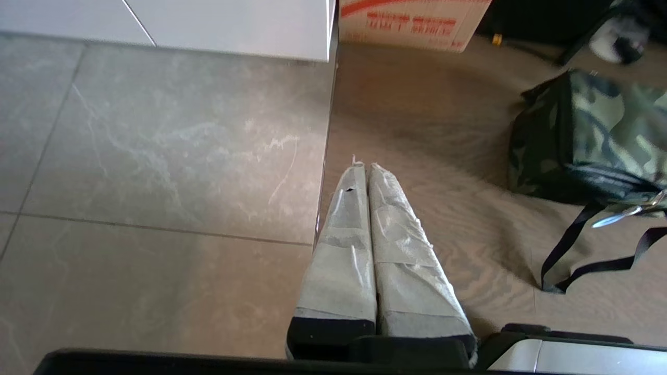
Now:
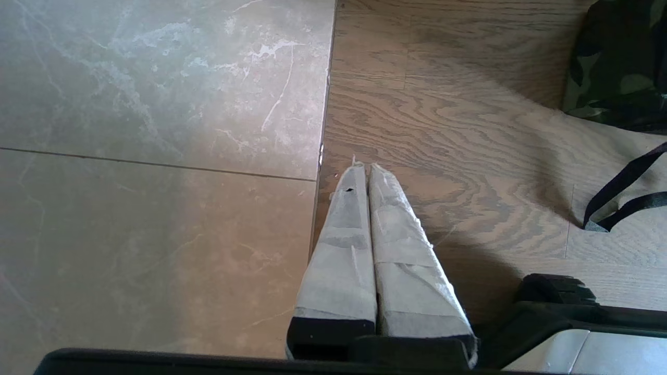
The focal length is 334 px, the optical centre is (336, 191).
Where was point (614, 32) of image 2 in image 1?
[532, 130]
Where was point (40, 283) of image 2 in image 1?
[45, 343]
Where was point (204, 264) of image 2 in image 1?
[208, 322]
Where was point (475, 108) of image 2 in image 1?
[441, 186]
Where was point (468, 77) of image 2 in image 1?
[433, 164]
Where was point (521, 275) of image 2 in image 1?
[498, 329]
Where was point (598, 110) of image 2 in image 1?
[533, 187]
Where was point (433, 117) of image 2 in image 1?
[408, 194]
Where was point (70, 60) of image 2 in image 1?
[119, 148]
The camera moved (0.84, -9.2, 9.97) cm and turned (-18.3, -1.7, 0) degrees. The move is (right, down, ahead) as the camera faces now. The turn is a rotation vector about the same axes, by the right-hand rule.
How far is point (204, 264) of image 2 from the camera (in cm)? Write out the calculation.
In image 1: (208, 322)
Lens distortion: small
Without the rotation = (208, 322) rotated by (18.3, 1.7, 0) degrees = (227, 208)
Disparity in y = 208 − 264 = -56 px
Pixels from centre = 208 − 191 = 17 px
Depth = (focal length × move down − pixels from centre × move ahead) / disparity = (334 × (-9.2) − 17 × 9.97) / (-56) = (-3072.8 − 169.49) / (-56) = -3242.29 / (-56) = 57.9 cm
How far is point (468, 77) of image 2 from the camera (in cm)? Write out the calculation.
In image 1: (433, 164)
Lens distortion: small
Without the rotation = (433, 164) rotated by (18.3, 1.7, 0) degrees = (452, 49)
Disparity in y = 49 − 77 = -28 px
Pixels from centre = 49 − 191 = -142 px
Depth = (focal length × move down − pixels from centre × move ahead) / disparity = (334 × (-9.2) − (-142) × 9.97) / (-28) = (-3072.8 − (-1415.74)) / (-28) = -1657.06 / (-28) = 59.2 cm
